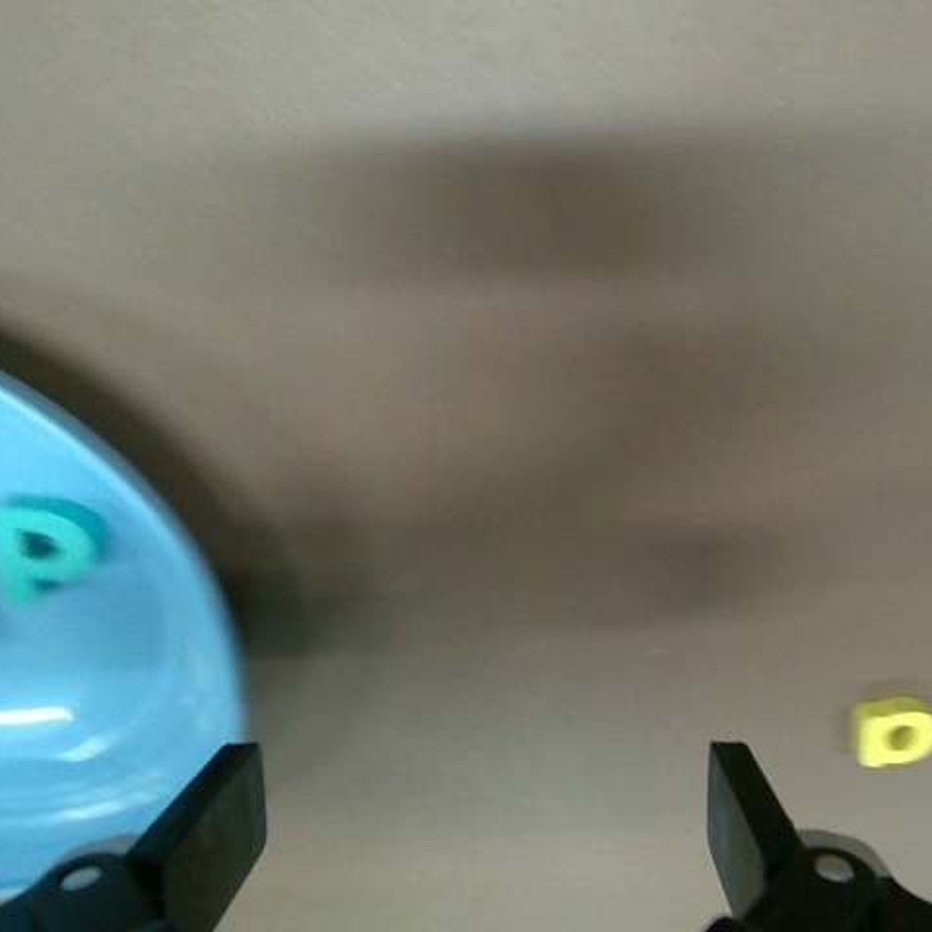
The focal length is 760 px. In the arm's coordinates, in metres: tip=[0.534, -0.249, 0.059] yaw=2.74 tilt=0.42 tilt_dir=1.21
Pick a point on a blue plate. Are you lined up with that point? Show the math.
Blue plate: at (74, 668)
Where the gripper would land: (496, 578)
Gap right in the picture: about -0.128 m
Gap up in the picture: about -0.024 m
Picture right, in the arm's axes = (cos(yaw), sin(yaw)) = (cos(2.74), sin(2.74)) = (-0.920, 0.391)
Picture up, in the arm's axes = (-sin(yaw), cos(yaw)) = (-0.391, -0.920)
Move = gap right * picture right + gap up * picture up = -0.128 * (-0.920, 0.391) + (-0.024) * (-0.391, -0.920) = (0.127, -0.028) m
New position = tip + move = (0.534, -0.249) + (0.127, -0.028) = (0.661, -0.277) m
Length of the move = sqrt(0.127^2 + (-0.028)^2) = 0.130 m
Lined up (within 0.02 m)? 0.130 >= 0.02, so no
